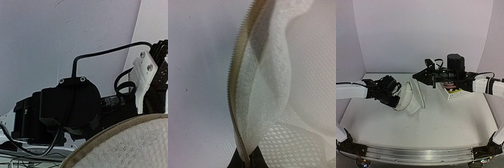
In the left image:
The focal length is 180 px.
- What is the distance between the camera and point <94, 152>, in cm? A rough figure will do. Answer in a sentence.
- From the lens, point <94, 152> is about 10 cm away.
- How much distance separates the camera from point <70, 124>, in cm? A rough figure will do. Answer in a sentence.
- From where the picture was taken, point <70, 124> is about 18 cm away.
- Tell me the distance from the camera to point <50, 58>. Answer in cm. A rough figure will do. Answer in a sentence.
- In this image, the depth of point <50, 58> is roughly 62 cm.
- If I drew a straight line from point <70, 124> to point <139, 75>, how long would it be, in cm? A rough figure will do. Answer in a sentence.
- The real-world distance between point <70, 124> and point <139, 75> is approximately 11 cm.
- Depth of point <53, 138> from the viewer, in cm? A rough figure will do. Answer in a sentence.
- The distance from the camera to point <53, 138> comes out to 25 cm.
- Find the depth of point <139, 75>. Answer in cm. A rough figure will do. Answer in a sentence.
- Seen from the camera, point <139, 75> lies at a depth of 22 cm.
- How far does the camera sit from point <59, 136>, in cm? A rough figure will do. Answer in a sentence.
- As far as I can tell, point <59, 136> is 23 cm from the camera.
